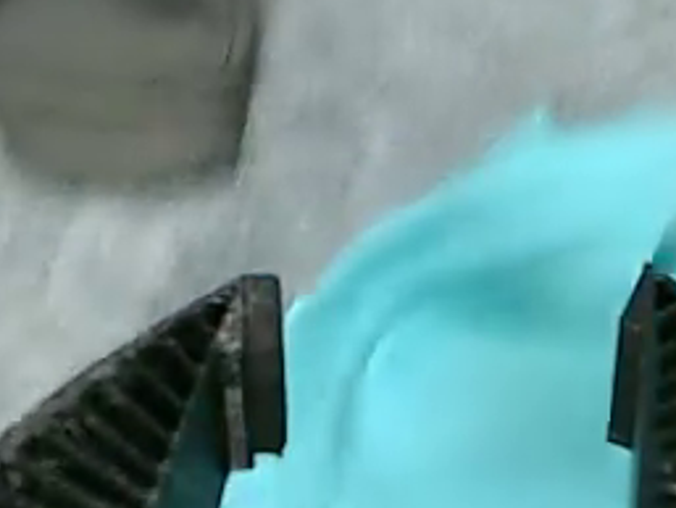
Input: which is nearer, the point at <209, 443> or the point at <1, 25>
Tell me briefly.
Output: The point at <209, 443>, by the look of it.
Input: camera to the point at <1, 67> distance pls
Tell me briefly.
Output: 204 mm, roughly.
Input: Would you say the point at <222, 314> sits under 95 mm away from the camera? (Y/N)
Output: N
